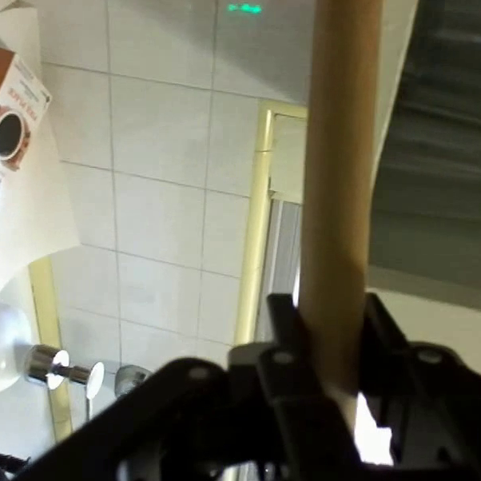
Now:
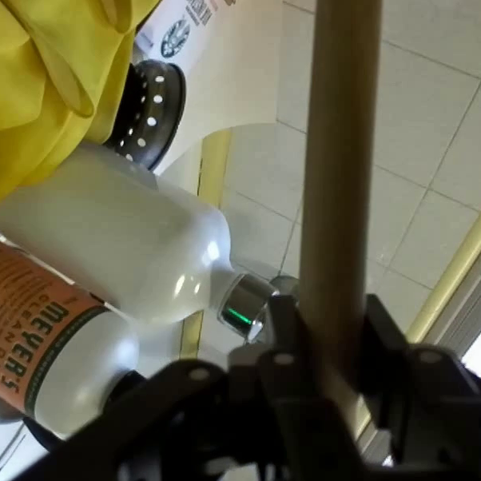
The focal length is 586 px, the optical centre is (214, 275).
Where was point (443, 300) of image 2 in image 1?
hidden
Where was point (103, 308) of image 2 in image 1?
out of view
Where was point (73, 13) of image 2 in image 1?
out of view
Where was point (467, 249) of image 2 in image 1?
[243, 308]
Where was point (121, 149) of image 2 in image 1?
out of view
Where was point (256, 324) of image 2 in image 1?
[50, 376]
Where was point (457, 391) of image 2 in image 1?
on the gripper
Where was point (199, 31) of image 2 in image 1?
out of view
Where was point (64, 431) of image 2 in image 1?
out of view
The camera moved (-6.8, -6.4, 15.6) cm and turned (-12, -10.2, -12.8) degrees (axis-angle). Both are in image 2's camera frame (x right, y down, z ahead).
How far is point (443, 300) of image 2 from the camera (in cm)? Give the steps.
Same point in image 1: hidden, so can't triangulate
Estimated depth: about 63.2 cm
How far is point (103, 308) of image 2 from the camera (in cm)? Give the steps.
Same point in image 1: out of view, so can't triangulate
Estimated depth: about 30.5 cm
